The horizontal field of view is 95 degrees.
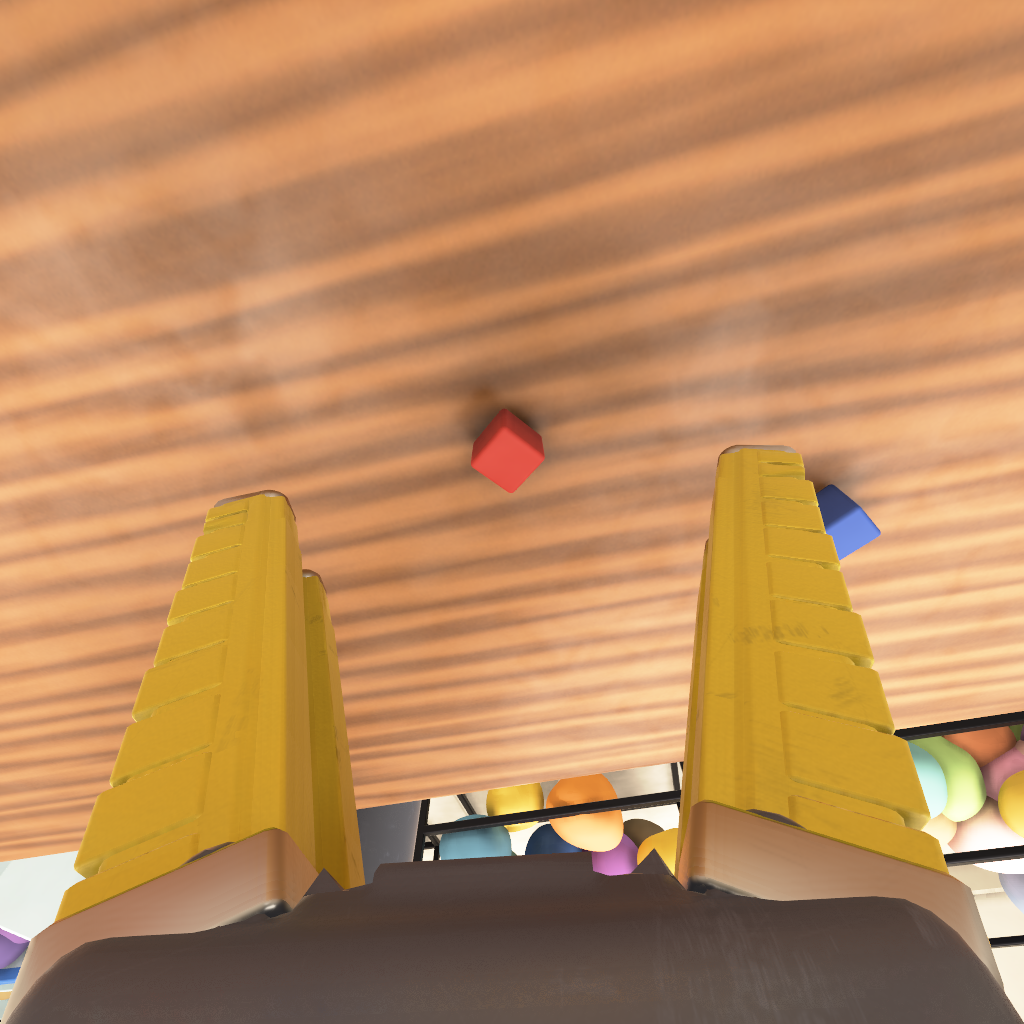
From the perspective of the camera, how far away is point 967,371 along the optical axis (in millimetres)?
188

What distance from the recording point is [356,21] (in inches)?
5.22

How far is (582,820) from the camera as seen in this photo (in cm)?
137.1

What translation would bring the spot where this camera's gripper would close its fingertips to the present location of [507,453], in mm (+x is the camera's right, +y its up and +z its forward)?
(0, 28, 34)

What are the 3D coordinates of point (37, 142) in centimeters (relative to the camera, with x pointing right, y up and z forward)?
(-14.8, 11.5, 14.6)

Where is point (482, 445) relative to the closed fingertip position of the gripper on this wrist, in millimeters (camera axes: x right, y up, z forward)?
(-10, 31, 37)

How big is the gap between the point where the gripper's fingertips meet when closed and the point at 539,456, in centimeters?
4.6

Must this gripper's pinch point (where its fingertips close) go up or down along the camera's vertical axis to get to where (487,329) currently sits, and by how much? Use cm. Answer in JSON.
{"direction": "up", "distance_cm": 7.4}

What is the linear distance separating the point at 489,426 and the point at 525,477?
0.03 metres

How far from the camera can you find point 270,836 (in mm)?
55

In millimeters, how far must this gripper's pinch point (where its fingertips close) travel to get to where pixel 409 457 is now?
79

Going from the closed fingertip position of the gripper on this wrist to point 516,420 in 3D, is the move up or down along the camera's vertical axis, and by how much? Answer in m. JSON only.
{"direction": "up", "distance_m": 0.042}

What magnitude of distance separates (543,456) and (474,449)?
29 mm

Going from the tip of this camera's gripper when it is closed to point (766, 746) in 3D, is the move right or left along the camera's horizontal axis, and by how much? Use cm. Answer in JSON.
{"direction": "right", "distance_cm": 3.4}

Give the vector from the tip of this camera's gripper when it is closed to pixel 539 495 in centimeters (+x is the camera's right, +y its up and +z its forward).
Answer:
(1.5, 1.3, 7.0)

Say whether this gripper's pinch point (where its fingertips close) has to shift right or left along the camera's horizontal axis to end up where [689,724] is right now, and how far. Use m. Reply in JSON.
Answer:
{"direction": "right", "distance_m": 0.039}

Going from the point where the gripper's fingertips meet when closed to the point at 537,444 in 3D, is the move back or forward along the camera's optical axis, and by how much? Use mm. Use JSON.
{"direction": "forward", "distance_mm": 40}

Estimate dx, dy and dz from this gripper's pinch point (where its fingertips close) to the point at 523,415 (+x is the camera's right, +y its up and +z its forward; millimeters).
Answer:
(7, 45, 49)

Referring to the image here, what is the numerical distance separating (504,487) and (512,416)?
29 millimetres

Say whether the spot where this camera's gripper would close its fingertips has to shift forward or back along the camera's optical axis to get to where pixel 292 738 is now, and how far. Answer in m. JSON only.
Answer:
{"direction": "back", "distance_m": 0.075}
